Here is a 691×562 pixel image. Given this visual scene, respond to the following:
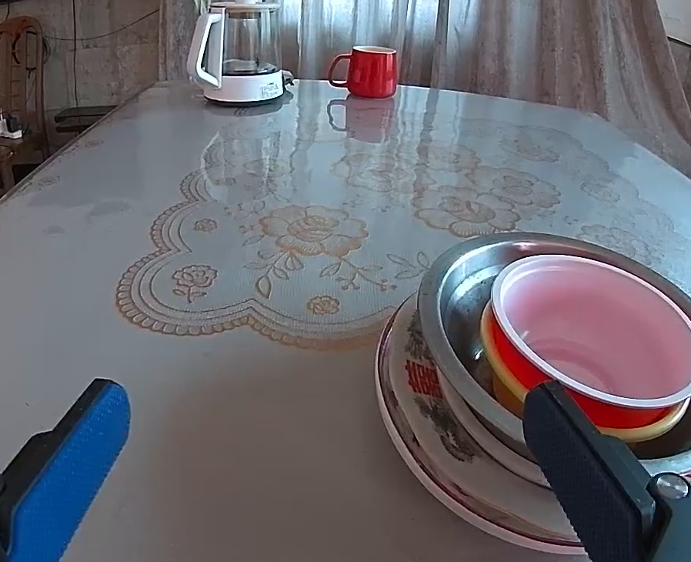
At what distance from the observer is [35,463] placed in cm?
7.0

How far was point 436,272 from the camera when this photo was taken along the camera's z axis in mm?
230

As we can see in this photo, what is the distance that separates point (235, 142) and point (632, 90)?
6.044 feet

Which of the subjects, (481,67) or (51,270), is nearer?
(51,270)

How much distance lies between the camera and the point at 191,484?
0.198 metres

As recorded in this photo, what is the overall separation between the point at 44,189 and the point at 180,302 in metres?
0.274

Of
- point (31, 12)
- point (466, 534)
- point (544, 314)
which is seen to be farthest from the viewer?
point (31, 12)

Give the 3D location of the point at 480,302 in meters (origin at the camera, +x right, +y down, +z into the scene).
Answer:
(0.070, 0.012, 0.239)

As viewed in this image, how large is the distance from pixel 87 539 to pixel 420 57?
2.017 m

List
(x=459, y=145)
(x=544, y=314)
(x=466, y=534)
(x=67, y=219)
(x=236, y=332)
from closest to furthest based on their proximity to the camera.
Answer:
(x=466, y=534) < (x=544, y=314) < (x=236, y=332) < (x=67, y=219) < (x=459, y=145)

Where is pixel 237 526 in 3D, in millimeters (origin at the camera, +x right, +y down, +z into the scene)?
(-46, 109, 184)

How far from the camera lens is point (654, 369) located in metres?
0.206

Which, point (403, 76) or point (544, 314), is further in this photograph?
point (403, 76)

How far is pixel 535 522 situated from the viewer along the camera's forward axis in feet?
0.502

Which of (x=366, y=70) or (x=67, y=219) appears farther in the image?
(x=366, y=70)

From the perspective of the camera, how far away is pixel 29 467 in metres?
0.068

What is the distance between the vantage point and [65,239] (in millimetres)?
358

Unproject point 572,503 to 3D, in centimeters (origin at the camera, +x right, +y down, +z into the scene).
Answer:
(4.6, 4.6, 8.1)

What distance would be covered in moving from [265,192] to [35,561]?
0.422m

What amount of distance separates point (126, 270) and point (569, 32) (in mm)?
1909

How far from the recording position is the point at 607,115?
1.609 metres

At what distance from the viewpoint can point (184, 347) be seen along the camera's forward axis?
0.272 metres

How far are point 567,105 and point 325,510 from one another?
6.314 feet
